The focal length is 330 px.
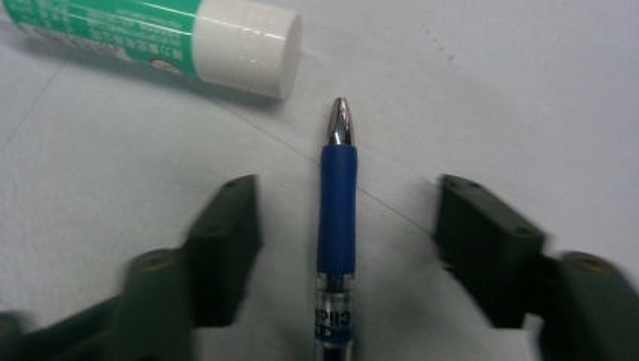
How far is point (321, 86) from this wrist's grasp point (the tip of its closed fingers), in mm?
39

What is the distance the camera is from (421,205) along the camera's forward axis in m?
0.11

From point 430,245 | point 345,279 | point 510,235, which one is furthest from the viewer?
point 430,245

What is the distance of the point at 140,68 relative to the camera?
114 mm

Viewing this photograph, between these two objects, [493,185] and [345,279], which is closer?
[345,279]

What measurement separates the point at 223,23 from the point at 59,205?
3.26 inches

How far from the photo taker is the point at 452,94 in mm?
112

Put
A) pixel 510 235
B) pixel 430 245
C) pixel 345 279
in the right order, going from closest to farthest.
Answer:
pixel 510 235 → pixel 345 279 → pixel 430 245

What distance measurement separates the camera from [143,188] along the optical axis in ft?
0.36

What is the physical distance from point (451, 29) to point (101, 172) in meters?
0.13

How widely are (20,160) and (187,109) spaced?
0.195 feet

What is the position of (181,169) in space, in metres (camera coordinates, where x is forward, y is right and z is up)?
(0.110, -0.046, 0.004)

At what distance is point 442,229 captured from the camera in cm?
8.8

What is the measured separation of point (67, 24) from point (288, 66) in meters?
0.06

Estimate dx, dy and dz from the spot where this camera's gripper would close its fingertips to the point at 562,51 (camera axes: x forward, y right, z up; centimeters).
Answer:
(0.0, 7.6, 5.1)

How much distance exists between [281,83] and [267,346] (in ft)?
0.27

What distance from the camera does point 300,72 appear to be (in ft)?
0.37

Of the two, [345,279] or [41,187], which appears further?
[41,187]

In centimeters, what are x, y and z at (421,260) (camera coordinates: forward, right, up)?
(10.7, 3.3, -2.7)

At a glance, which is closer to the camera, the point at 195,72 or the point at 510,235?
the point at 510,235

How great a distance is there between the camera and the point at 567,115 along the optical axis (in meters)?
0.11

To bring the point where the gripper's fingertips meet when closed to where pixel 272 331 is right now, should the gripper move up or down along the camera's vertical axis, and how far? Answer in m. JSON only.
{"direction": "down", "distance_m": 0.042}

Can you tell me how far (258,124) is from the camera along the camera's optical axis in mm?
111

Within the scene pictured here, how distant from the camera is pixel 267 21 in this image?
3.53 inches

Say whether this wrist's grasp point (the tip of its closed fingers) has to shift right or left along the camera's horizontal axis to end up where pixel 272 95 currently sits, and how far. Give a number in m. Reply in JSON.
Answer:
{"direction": "left", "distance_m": 0.023}

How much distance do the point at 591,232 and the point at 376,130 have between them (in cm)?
7.9

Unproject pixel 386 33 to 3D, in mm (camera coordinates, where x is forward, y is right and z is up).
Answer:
(114, 24, 51)
